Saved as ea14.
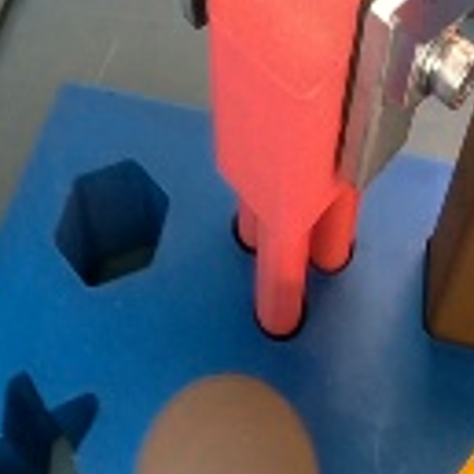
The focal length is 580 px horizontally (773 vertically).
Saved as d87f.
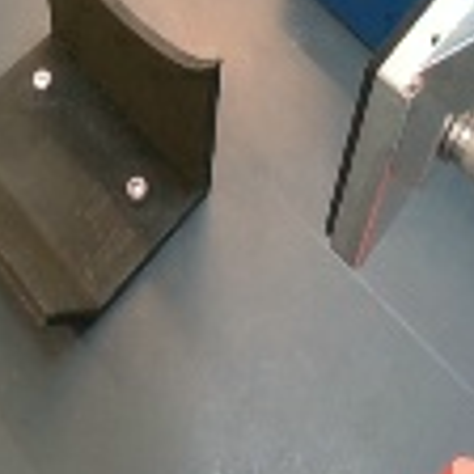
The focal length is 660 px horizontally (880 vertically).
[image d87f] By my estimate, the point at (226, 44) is 0.389 metres from the camera.
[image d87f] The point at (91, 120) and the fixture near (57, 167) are 0.028 metres apart.
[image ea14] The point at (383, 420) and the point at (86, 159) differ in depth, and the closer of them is the point at (383, 420).
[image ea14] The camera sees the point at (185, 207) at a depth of 0.219 metres.
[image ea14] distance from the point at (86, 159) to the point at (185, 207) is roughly 0.045 metres
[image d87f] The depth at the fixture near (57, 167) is 0.334 metres.
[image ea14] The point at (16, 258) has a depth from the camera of 0.214 metres.
